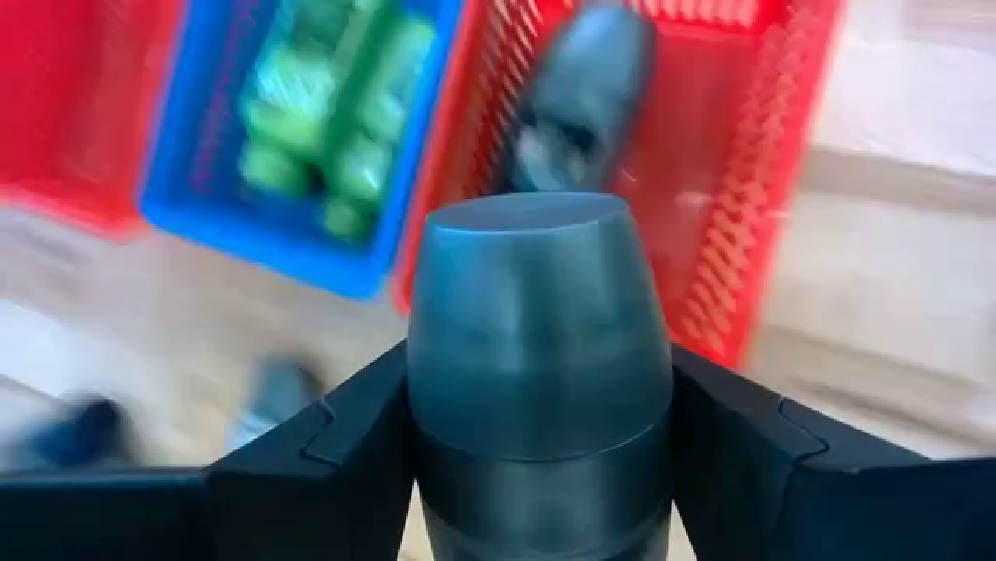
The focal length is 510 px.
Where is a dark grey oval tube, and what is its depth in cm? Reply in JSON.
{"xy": [540, 388], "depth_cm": 6.8}
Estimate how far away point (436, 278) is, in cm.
7.4
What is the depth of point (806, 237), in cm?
19.8
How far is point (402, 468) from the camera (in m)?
0.084
